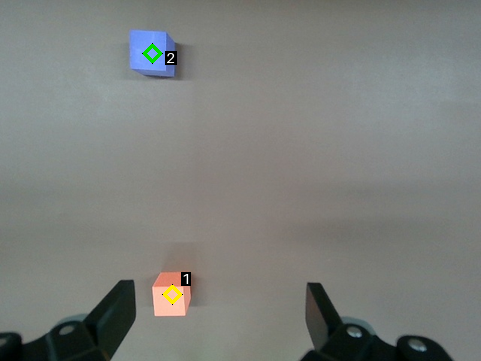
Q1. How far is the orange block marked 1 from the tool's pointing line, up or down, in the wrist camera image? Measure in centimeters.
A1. 20.0 cm down

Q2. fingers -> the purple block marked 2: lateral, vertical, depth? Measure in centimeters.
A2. 13.2 cm left, then 23.1 cm up, then 33.5 cm forward

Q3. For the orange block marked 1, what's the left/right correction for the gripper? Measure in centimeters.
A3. 11.9 cm left

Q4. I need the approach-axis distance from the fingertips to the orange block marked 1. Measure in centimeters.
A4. roughly 37.0 cm

